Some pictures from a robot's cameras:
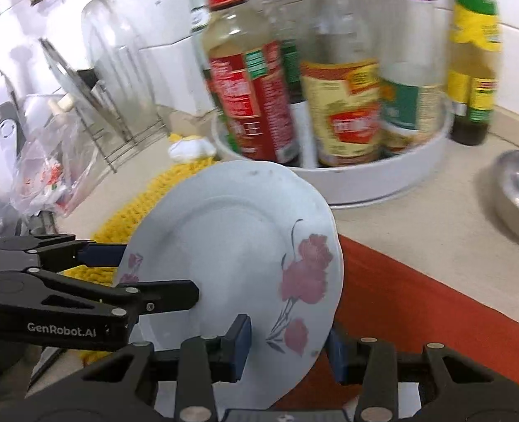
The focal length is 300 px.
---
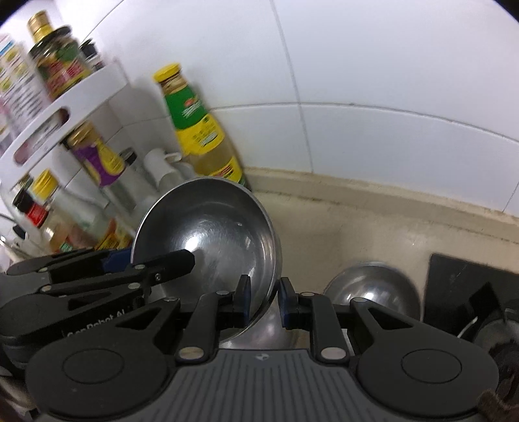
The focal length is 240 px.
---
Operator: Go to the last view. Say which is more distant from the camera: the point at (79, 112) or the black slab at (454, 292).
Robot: The black slab at (454, 292)
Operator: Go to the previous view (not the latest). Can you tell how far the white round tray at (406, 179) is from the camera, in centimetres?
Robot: 27.8 cm
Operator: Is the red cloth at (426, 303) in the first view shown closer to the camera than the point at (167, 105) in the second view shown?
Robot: Yes
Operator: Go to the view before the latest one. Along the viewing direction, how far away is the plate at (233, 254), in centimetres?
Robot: 17.3 cm
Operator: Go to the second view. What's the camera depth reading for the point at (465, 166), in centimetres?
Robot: 22.1 cm
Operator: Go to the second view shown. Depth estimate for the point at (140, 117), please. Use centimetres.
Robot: 44.0 cm
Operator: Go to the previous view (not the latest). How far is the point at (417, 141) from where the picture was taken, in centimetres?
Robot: 26.5 cm
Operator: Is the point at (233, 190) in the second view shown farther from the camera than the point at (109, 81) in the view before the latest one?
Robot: No
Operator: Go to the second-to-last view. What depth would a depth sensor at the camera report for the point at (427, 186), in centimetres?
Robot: 30.1 cm
